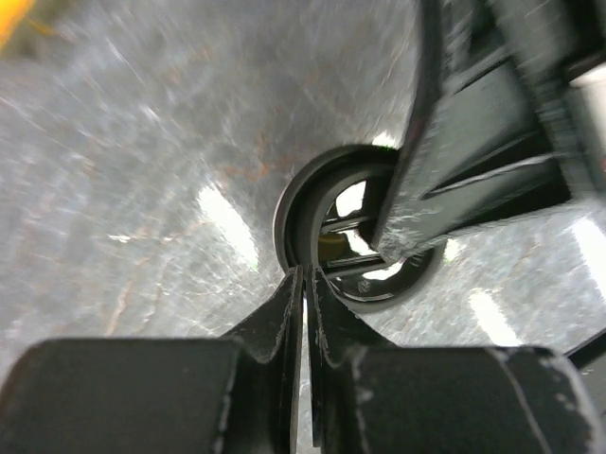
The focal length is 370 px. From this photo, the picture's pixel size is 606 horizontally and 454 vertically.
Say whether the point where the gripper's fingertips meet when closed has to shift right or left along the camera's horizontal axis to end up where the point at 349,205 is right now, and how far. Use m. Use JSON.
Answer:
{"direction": "right", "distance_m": 0.021}

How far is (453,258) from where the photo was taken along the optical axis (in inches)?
11.79

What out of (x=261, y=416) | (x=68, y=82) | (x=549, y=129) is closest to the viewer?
(x=261, y=416)

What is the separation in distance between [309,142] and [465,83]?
0.156m

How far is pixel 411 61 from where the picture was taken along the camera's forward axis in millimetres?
252

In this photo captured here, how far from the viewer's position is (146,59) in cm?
23.5

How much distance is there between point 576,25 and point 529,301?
28.0 cm

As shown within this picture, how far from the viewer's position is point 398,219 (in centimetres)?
15.6

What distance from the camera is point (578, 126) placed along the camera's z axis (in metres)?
0.108

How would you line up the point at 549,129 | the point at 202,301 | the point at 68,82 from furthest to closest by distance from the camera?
the point at 202,301, the point at 68,82, the point at 549,129

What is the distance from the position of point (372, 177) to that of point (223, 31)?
147 mm

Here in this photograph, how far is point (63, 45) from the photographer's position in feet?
0.750

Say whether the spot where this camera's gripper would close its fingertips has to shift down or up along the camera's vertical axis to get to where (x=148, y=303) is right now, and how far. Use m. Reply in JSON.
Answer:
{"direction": "down", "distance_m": 0.039}

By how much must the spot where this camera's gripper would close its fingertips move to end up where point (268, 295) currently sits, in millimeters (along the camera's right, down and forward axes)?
(-30, 34, 143)

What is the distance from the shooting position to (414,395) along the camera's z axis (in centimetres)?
3.1

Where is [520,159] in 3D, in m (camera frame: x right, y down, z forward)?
(0.074, -0.024, 0.129)

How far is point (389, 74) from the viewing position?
0.831ft

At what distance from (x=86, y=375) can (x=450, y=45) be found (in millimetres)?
113

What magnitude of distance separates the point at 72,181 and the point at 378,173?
0.211 metres

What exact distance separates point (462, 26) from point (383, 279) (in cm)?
11.8

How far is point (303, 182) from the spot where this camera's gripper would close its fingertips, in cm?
4.7

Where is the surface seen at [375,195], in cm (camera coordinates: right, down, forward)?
(3.1, -1.5, 17.3)

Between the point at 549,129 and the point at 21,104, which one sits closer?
the point at 549,129

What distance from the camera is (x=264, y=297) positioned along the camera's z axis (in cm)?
29.2

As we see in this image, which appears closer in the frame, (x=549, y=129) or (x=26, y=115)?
(x=549, y=129)

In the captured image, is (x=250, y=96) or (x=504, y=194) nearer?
(x=504, y=194)

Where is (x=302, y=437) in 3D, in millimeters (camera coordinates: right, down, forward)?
(-1, 52, 92)
